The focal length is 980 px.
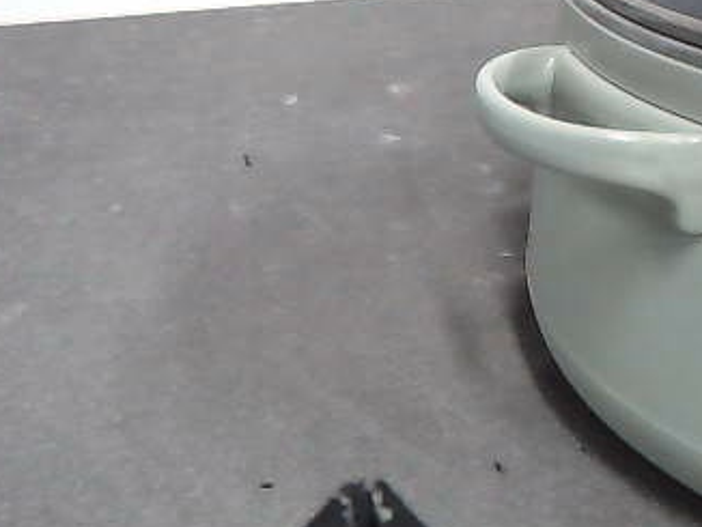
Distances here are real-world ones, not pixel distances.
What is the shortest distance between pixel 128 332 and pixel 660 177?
0.23m

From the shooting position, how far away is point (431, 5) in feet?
2.43

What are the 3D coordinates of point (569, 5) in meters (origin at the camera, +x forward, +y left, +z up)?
(0.270, -0.060, 0.070)

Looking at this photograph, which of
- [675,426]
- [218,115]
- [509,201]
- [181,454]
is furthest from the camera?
[218,115]

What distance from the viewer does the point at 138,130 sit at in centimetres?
56.2

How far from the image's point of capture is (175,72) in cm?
64.8

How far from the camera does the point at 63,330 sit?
0.39 m

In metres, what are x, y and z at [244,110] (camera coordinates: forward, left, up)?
(0.579, 0.062, 0.089)

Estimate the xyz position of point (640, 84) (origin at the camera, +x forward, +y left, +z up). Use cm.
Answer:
(23.6, -6.9, 4.3)

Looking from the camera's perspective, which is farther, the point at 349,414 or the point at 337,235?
the point at 337,235

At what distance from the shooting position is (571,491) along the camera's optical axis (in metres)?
0.29

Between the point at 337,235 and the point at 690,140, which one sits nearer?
the point at 690,140

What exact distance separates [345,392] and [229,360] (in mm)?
49

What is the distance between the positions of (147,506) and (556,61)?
17.9 centimetres

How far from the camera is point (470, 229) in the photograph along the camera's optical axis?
440mm

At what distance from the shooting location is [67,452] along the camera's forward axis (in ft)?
1.06

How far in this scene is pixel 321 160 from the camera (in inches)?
20.27

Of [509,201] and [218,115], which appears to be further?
[218,115]

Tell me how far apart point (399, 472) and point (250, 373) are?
0.250 ft

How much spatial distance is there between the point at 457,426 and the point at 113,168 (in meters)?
0.27

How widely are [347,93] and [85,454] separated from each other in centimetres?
33.0

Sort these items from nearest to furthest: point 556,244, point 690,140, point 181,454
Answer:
1. point 690,140
2. point 556,244
3. point 181,454

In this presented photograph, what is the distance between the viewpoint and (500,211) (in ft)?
1.48
